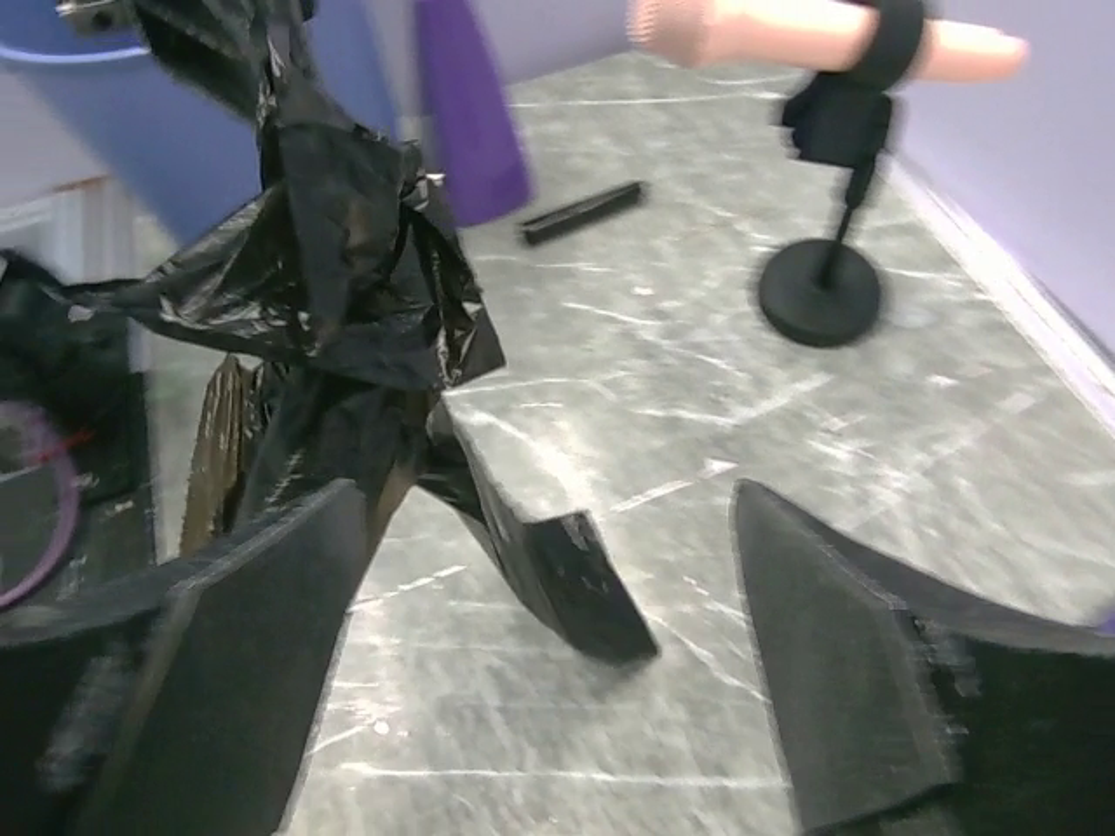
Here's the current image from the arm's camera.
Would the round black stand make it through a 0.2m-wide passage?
yes
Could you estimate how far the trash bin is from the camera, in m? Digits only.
0.432
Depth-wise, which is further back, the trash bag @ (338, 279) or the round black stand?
round black stand
